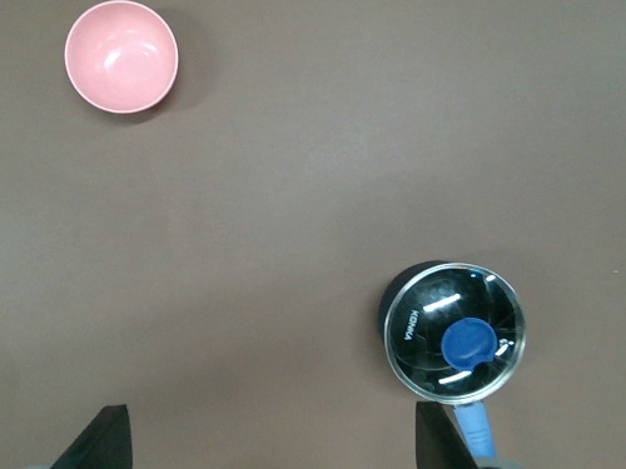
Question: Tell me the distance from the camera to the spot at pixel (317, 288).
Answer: 65.8 centimetres

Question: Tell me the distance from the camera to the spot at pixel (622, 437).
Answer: 68.2 centimetres

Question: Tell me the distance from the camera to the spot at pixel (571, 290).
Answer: 66.9 centimetres

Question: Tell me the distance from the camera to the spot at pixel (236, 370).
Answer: 65.9 centimetres

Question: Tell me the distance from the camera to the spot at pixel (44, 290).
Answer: 64.6 centimetres

